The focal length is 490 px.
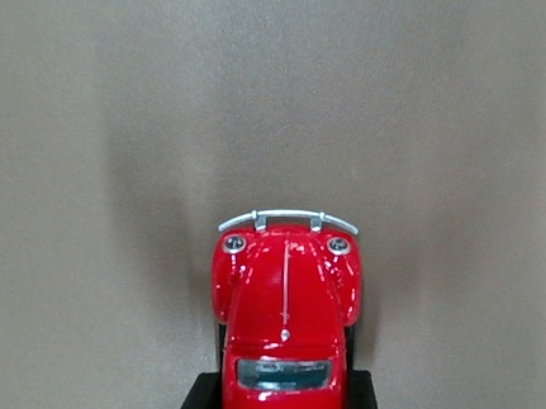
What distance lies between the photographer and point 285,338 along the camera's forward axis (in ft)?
0.447

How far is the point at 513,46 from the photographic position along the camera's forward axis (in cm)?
14.5

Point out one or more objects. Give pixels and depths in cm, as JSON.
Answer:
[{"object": "red beetle toy", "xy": [284, 379], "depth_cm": 13.5}]

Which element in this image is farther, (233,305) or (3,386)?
(3,386)

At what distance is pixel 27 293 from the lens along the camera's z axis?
6.42 inches

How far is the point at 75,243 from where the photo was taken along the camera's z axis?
16.0 centimetres

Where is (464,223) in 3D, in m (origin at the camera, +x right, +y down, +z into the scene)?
(0.061, 0.006, 0.153)

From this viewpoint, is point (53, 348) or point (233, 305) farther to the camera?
point (53, 348)

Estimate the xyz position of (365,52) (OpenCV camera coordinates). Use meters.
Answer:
(0.028, -0.046, 0.148)

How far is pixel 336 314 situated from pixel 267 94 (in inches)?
2.72

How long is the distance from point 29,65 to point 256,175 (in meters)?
0.075

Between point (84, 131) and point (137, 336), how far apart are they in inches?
2.64

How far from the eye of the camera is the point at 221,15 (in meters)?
0.149

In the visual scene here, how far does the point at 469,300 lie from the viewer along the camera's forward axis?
0.156 metres

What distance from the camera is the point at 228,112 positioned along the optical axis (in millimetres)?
152

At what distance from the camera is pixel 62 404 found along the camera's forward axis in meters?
0.167

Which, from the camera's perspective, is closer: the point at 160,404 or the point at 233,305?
the point at 233,305

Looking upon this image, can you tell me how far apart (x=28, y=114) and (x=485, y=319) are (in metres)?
0.159
